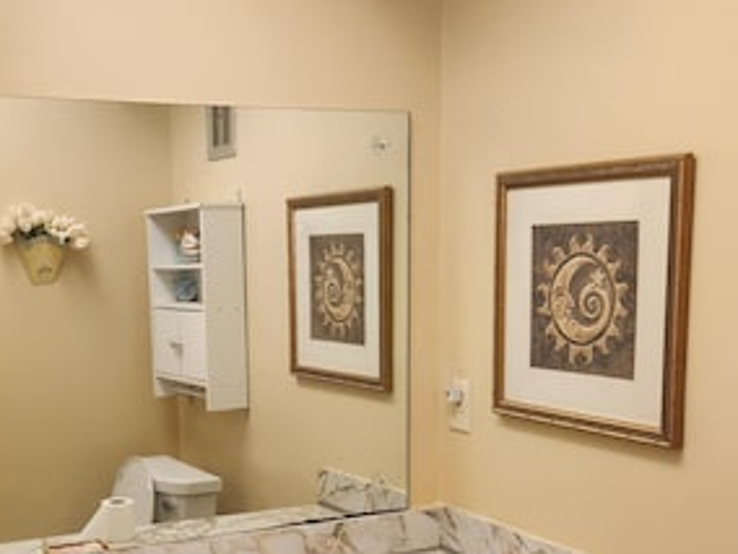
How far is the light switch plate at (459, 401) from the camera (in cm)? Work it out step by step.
Edge pixels: (458, 376), (458, 432)
Physical span: about 13.2 cm
Span in the image = 432 - 376 = 56 px
Focal length: about 1120 px
Depth = focal length * physical span / span in the image = 1120 * 13.2 / 56 = 264.0 cm
